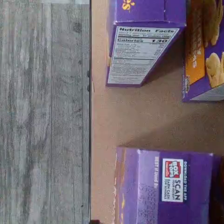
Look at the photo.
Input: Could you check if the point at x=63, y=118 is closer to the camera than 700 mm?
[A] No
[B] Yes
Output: [B] Yes
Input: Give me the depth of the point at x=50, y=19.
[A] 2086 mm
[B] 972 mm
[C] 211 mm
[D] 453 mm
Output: [D] 453 mm
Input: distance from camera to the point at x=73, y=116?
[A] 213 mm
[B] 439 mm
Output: [B] 439 mm
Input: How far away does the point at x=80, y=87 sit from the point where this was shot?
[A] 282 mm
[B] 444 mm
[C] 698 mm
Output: [B] 444 mm
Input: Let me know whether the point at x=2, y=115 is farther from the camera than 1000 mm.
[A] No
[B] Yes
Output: [A] No
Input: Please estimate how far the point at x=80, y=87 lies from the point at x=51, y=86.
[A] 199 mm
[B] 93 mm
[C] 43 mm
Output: [C] 43 mm
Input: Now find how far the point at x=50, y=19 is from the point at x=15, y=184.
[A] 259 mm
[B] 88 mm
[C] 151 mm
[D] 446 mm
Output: [A] 259 mm
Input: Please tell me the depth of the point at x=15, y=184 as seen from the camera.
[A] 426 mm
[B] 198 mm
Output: [A] 426 mm
